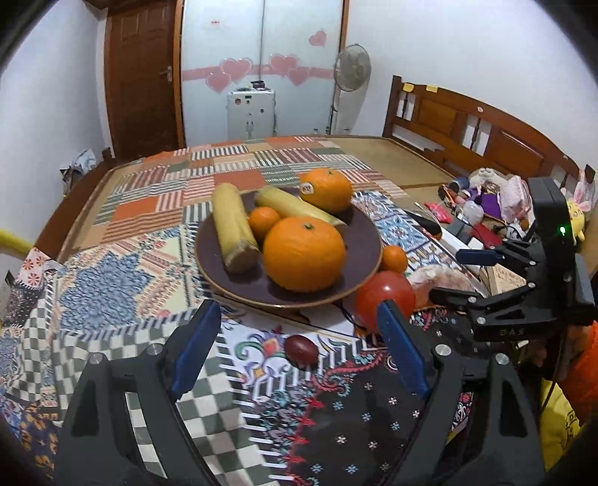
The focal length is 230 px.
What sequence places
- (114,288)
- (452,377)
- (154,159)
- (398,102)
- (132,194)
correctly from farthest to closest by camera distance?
1. (398,102)
2. (154,159)
3. (132,194)
4. (114,288)
5. (452,377)

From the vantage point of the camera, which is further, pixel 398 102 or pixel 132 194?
pixel 398 102

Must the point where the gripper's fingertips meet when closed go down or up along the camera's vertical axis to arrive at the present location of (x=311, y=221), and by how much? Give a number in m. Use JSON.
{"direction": "up", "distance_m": 0.050}

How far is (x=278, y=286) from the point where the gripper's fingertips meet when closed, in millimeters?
68

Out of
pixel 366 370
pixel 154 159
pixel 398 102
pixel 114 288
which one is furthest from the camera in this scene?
pixel 398 102

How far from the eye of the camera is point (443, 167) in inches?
46.19

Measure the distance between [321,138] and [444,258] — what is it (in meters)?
1.24

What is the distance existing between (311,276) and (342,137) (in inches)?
57.01

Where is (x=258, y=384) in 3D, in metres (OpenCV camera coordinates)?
(-0.029, 0.101, 0.137)

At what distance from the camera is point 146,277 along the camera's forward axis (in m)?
0.21

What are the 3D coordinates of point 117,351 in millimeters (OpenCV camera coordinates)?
(-159, 96, 136)

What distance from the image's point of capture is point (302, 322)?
18.1 cm

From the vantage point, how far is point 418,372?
65mm

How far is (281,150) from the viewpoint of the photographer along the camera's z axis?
1.08 m

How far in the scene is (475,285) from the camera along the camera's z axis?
0.21m

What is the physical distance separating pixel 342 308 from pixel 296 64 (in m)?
2.20

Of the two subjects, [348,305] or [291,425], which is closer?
[291,425]

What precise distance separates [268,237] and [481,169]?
110.2cm

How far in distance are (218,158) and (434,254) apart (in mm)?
978

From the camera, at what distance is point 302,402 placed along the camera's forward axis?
128 mm

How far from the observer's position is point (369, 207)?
1.099 feet

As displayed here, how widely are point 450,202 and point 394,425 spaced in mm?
909

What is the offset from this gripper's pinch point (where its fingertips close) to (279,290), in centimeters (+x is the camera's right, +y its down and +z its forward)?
(-1.7, 0.7, 6.0)

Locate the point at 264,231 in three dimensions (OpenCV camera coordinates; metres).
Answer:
(-0.035, -0.009, 0.227)

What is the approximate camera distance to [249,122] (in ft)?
5.07

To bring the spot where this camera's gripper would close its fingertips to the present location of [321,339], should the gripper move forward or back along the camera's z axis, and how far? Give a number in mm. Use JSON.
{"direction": "forward", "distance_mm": 39}
